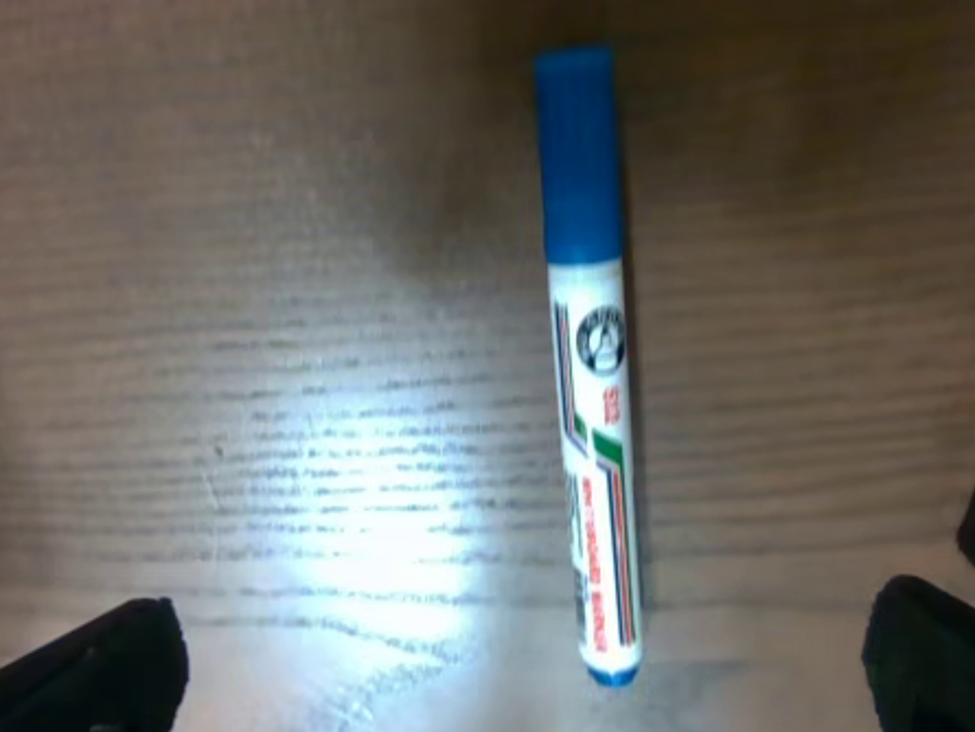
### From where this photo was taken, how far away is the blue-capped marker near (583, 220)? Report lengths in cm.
That's 13.3cm.

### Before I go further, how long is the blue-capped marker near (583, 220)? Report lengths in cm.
around 13.6cm

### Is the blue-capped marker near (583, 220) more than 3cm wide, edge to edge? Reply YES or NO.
NO

